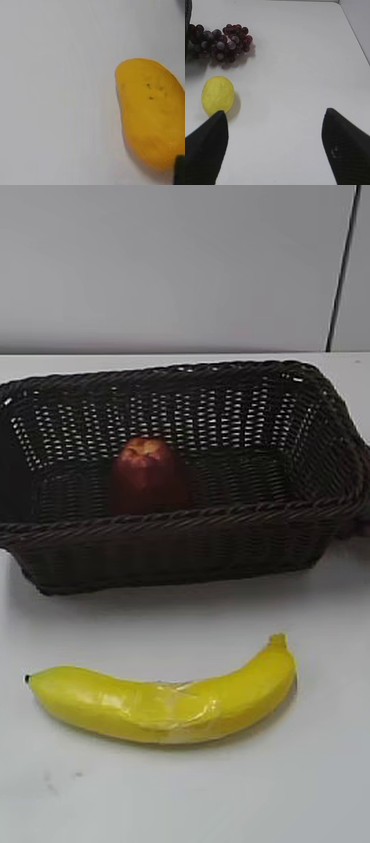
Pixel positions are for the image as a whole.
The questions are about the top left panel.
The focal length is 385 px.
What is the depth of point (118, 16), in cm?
46.3
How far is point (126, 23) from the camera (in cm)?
45.6
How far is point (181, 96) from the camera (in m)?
0.337
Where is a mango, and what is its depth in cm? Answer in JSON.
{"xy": [156, 112], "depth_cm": 32.2}
